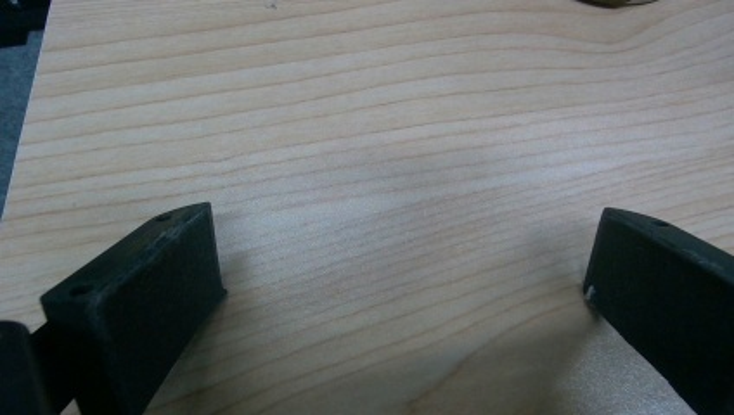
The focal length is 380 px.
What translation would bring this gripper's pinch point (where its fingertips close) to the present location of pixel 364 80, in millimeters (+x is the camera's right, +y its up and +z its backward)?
(-11, 50, -12)

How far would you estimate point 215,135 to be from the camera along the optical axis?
11.6cm

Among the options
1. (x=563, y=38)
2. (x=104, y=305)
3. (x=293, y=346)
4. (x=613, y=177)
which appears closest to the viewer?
(x=104, y=305)

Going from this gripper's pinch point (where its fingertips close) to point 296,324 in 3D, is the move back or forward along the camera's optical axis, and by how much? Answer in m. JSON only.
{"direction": "back", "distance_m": 0.021}

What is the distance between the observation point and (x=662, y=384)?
0.086 meters

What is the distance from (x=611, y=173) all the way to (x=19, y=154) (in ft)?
0.581

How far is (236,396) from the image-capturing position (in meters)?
0.086

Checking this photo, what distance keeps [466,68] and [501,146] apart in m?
0.032

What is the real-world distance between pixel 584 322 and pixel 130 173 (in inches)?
5.16

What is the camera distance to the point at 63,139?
114 millimetres

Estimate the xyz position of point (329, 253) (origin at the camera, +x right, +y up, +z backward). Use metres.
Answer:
(-0.010, -0.012, -0.100)

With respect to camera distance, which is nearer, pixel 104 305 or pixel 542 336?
pixel 104 305

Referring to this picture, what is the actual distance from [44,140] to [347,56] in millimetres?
99

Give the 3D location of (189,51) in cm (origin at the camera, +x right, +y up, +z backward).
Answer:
(-6.2, 5.5, -13.1)

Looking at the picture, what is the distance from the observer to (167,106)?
0.395ft

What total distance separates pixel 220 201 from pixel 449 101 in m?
0.077

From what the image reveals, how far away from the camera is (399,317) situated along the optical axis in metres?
0.094

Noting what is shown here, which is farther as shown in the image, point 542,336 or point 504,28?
point 504,28

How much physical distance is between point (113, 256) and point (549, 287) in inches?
3.81

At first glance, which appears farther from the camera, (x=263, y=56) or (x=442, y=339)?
(x=263, y=56)

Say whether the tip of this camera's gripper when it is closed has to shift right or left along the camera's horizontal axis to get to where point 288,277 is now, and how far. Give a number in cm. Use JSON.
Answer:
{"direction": "left", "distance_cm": 3.0}

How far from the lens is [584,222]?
4.13 inches

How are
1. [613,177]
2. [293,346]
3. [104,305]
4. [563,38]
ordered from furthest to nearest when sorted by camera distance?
[563,38]
[613,177]
[293,346]
[104,305]

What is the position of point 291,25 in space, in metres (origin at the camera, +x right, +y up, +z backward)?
(-0.027, 0.067, -0.136)

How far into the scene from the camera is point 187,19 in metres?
0.137

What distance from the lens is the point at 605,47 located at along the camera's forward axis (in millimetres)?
133

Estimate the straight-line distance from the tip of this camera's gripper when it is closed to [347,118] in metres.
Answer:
0.039
